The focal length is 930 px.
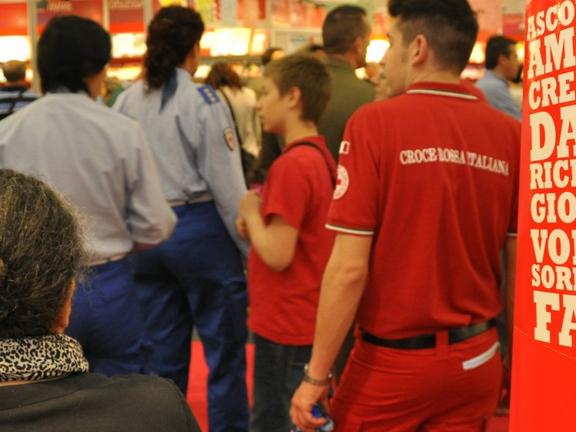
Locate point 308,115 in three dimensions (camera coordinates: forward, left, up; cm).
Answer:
(283, -6, 31)

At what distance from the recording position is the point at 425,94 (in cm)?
218

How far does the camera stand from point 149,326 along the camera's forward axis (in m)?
3.38

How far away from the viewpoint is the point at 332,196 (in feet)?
8.73

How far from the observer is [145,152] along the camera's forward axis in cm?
275

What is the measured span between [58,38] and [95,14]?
924 cm

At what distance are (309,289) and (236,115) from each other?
13.8 ft

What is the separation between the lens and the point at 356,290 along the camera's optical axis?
7.04 ft

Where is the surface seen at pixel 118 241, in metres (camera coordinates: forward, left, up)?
(2.71, 0.49, -0.07)

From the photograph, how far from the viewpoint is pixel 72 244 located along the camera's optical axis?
4.25 ft

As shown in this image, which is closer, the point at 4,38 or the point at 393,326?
the point at 393,326

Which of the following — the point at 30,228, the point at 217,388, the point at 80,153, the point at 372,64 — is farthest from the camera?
the point at 372,64

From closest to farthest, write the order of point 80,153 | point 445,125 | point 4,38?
point 445,125 < point 80,153 < point 4,38

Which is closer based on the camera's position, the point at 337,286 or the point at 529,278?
the point at 529,278

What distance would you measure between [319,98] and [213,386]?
113cm

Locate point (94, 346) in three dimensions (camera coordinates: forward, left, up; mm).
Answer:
(2636, 540, -368)

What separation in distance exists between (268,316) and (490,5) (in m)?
5.88

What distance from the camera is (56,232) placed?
127 cm

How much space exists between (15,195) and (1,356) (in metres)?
0.22

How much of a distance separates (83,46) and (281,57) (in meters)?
0.62

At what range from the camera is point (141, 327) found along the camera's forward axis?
276 centimetres

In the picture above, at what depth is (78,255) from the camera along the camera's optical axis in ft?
4.32

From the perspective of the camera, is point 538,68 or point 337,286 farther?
point 337,286
